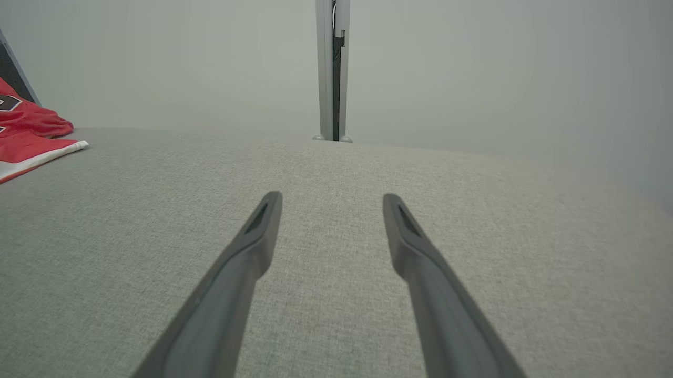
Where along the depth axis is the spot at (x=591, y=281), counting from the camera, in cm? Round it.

roughly 19 cm

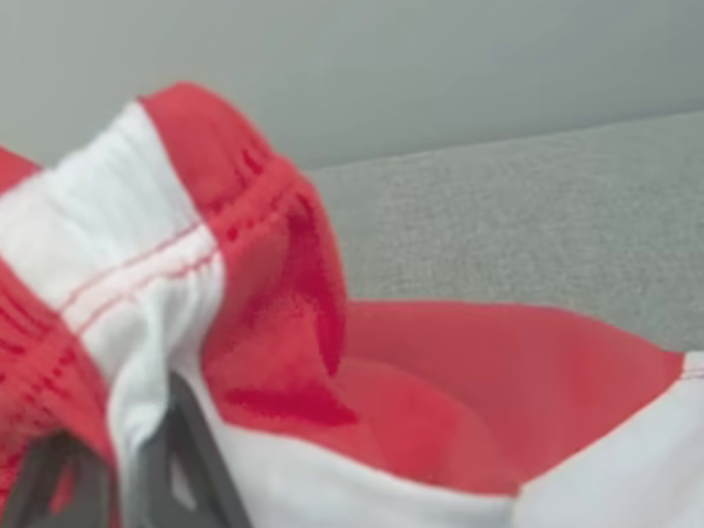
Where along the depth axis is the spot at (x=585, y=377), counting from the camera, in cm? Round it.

roughly 28 cm

